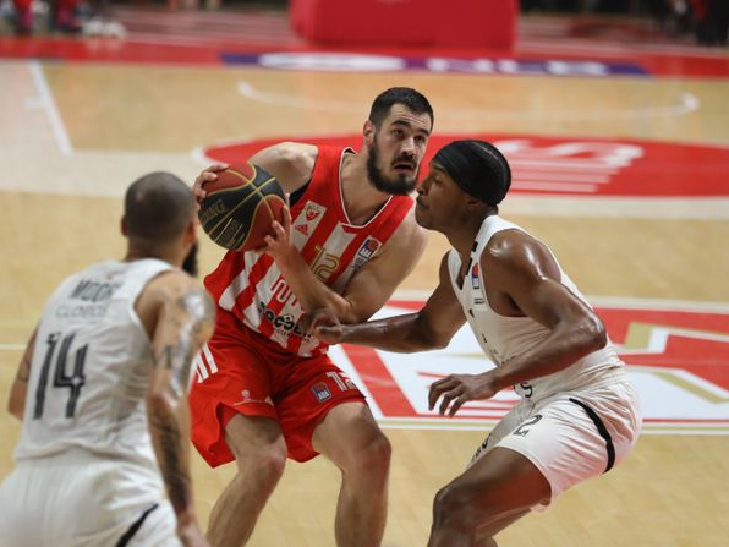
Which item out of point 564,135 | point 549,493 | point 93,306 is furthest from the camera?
point 564,135

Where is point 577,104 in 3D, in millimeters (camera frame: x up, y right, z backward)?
(2035, 2574, -35823)

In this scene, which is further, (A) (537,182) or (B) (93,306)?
(A) (537,182)

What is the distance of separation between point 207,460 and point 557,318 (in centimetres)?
230

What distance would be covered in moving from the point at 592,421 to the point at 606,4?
4792 centimetres

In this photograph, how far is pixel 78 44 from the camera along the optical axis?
1641 inches

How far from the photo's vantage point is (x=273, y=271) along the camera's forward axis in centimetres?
1237

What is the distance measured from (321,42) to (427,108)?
3290 centimetres

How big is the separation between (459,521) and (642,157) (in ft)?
66.0

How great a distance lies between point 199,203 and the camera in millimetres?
11419

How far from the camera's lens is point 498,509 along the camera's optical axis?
10.3 m

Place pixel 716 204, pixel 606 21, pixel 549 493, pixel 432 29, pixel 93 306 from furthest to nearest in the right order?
pixel 606 21, pixel 432 29, pixel 716 204, pixel 549 493, pixel 93 306

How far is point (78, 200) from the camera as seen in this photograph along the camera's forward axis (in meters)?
24.4

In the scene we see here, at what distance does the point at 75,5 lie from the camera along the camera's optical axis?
44.2m

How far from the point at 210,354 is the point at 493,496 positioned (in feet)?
7.87

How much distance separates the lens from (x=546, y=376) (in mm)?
10589

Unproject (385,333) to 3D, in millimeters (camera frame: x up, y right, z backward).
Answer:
(-241, 86, -11922)

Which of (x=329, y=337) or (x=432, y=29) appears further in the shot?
(x=432, y=29)

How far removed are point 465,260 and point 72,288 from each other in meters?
2.74

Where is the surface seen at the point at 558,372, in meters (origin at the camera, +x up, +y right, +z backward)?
(-0.36, 0.71, -10.92)

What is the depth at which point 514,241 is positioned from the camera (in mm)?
10815

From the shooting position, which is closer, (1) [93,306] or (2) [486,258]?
(1) [93,306]

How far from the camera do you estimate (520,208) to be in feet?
81.9
